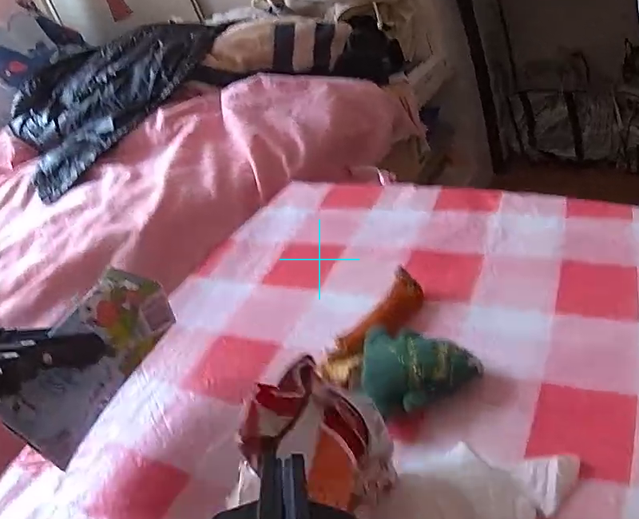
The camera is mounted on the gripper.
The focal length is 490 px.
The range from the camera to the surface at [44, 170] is 67.2 centimetres.
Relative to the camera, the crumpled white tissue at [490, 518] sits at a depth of 18.1 centimetres.
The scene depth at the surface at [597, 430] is 20.6 centimetres.
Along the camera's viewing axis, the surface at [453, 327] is 29.6 centimetres out.
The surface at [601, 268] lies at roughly 29.6 centimetres from the camera.
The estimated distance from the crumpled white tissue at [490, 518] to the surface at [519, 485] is 2.4 centimetres.
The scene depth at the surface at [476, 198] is 40.5 centimetres.
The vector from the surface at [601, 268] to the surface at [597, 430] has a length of 13.1 centimetres.
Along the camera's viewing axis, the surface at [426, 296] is 32.6 centimetres out.
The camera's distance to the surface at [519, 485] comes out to 19.4 centimetres.
